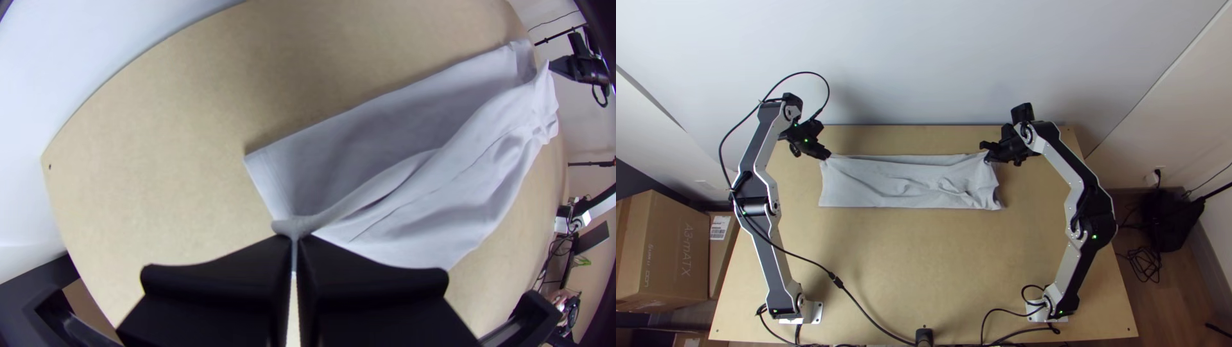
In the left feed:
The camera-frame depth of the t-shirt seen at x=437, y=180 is 0.191 m.
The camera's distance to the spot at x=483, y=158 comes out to 0.189 m.
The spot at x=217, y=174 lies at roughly 0.169 m from the camera.
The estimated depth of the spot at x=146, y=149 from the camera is 0.160 m.
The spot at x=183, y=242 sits 0.166 m from the camera.
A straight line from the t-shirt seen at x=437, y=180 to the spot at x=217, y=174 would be 0.206 m long.
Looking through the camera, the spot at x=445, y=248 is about 0.194 m away.
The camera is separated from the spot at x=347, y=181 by 0.168 m.
